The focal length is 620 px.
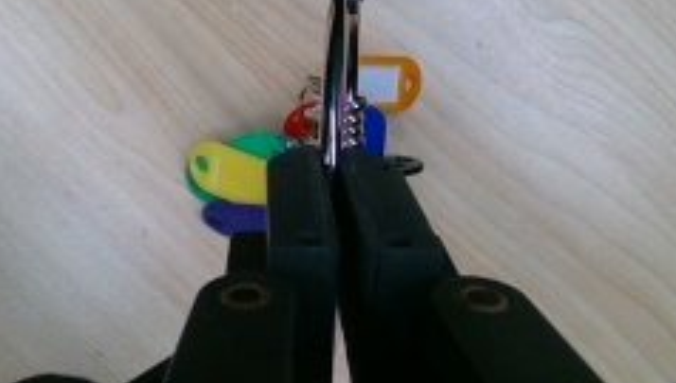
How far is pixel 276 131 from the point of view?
0.250 meters

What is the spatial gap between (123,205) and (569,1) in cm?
20.2

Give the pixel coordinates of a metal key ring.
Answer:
(345,52)

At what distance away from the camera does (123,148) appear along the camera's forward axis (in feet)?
0.791

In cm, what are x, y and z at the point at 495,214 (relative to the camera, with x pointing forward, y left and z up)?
(27.2, -6.7, -1.0)

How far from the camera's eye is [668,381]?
30.0 centimetres

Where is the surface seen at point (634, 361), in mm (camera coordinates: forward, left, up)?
(295, -134, -77)

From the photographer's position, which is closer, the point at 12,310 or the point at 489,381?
the point at 489,381

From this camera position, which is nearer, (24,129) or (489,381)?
(489,381)

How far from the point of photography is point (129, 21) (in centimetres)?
23.4

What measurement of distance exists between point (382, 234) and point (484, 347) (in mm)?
22

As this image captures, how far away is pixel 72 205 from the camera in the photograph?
241 mm

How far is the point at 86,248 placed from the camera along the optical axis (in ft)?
0.805

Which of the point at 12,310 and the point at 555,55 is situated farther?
the point at 555,55

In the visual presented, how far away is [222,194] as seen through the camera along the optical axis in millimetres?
238

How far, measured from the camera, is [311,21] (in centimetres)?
24.6

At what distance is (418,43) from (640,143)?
0.107 meters

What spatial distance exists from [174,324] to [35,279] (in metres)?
0.061
